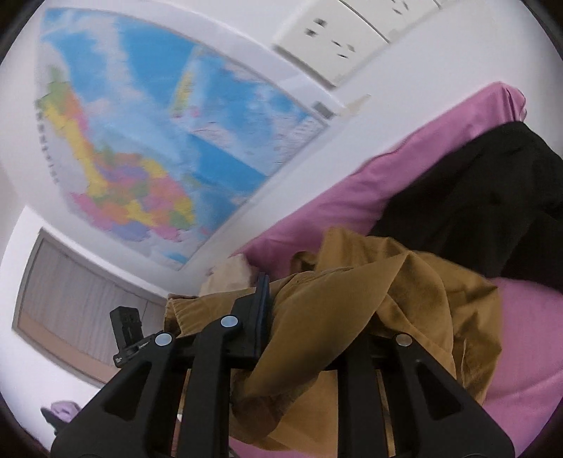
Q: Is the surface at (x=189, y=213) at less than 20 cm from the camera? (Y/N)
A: N
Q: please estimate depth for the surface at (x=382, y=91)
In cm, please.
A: 21.3 cm
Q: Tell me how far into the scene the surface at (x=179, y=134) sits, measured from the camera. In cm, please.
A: 31.6 cm
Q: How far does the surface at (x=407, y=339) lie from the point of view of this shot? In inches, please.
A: 2.4 in
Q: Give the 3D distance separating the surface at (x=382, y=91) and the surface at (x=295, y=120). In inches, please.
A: 5.0 in
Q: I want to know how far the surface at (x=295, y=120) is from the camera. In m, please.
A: 0.277 m
